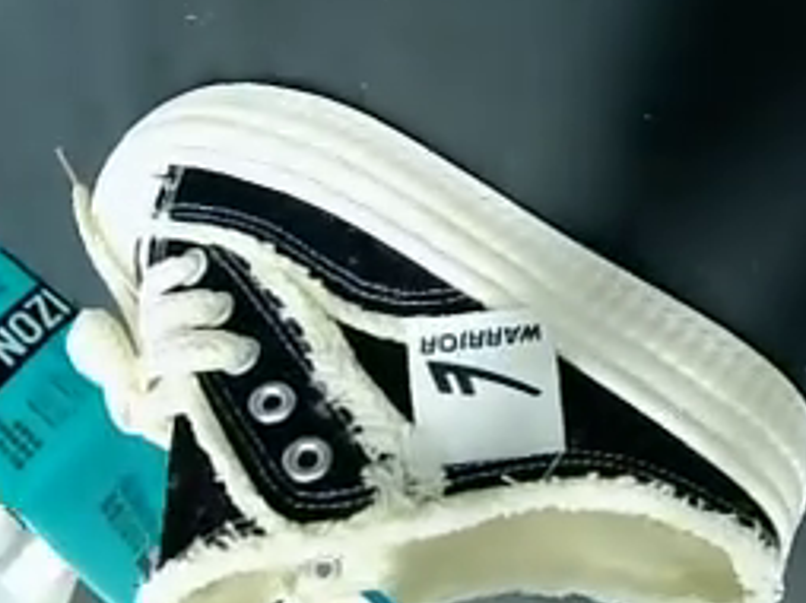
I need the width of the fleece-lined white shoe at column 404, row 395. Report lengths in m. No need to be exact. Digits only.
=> 0.12
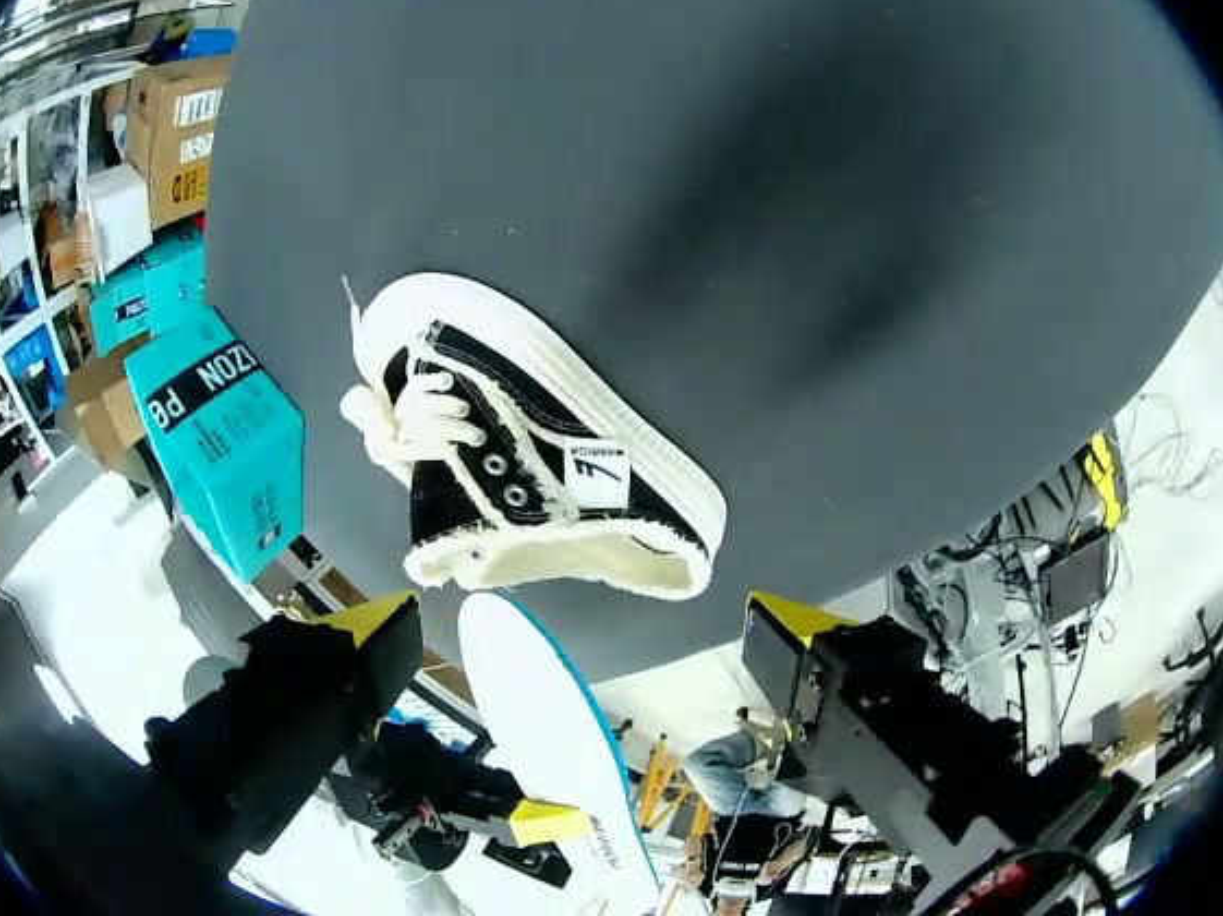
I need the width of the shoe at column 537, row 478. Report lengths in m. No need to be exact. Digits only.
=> 0.17
